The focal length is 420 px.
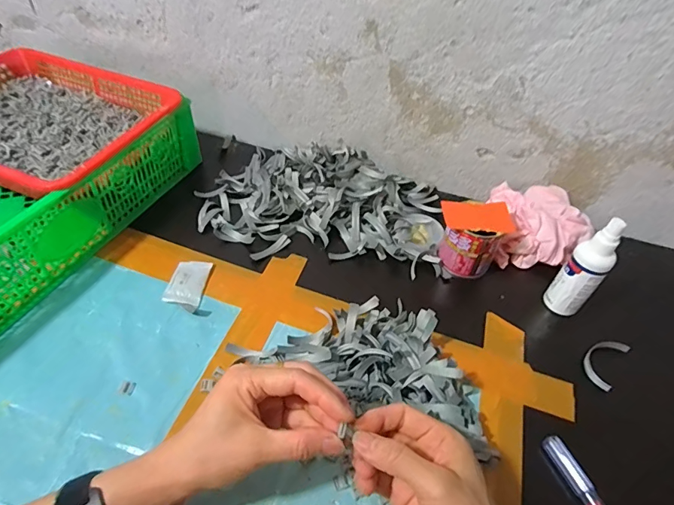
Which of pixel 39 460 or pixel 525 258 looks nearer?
pixel 39 460

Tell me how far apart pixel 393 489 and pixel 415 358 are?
0.121m

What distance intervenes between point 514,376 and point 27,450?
0.451 meters

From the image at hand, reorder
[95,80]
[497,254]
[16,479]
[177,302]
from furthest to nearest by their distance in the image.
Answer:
[95,80] > [497,254] > [177,302] > [16,479]

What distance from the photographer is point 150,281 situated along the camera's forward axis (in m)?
0.478

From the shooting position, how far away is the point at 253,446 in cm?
27.3

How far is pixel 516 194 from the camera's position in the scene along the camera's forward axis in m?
0.554

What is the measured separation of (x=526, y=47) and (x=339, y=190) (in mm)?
274

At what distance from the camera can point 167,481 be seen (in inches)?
10.57

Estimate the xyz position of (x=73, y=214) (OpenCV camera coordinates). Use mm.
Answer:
(-293, -42, 467)

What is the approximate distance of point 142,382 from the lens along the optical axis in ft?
1.305

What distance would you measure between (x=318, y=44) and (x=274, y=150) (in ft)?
0.591

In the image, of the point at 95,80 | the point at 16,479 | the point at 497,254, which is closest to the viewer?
the point at 16,479

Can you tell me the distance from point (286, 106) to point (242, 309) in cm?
33.8

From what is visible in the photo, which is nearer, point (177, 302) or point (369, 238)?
point (177, 302)

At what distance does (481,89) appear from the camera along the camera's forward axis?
54.0 cm

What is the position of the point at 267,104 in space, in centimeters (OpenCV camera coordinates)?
(-10.7, -22.6, 65.2)

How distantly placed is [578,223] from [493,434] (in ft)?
1.000

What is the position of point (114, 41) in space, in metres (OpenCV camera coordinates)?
(-0.348, -0.329, 0.667)

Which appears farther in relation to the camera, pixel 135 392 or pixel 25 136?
pixel 25 136

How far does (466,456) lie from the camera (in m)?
0.287

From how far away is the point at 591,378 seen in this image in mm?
442

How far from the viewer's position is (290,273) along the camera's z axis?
0.510 m
